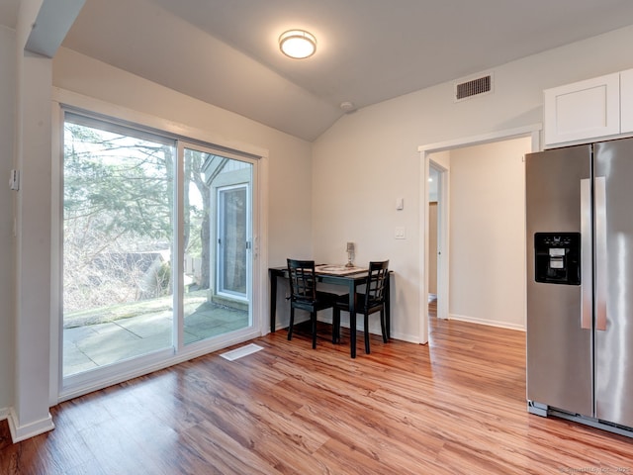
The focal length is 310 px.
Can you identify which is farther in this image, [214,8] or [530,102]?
[530,102]

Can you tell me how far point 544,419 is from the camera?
6.61 ft

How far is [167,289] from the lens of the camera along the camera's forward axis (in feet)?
9.50

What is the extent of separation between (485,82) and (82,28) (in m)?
3.32

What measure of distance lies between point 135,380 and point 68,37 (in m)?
2.60

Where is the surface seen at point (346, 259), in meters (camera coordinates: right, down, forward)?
(0.39, 0.29, 4.05)

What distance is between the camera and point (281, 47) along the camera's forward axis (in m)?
2.60

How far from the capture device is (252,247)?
11.9ft

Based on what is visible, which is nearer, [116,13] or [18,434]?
[18,434]

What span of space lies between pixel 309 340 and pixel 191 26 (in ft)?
10.3

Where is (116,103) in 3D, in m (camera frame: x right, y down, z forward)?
(-1.58, -1.05, 2.44)

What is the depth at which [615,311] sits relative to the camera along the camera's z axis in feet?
5.91

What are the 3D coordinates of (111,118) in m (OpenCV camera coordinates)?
(-1.60, -0.93, 2.42)

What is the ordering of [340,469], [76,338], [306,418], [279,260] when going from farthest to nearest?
1. [279,260]
2. [76,338]
3. [306,418]
4. [340,469]

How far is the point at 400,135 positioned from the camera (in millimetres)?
3533

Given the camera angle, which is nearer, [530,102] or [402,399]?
[402,399]

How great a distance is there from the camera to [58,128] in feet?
7.14

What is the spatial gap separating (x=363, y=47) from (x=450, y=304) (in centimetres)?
351

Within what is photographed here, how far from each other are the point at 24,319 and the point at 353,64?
10.3 feet

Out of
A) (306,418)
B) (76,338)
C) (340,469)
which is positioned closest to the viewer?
(340,469)

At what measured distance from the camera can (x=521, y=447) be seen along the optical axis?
1.74m

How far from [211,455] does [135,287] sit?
160 cm

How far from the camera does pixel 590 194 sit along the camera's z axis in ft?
6.04
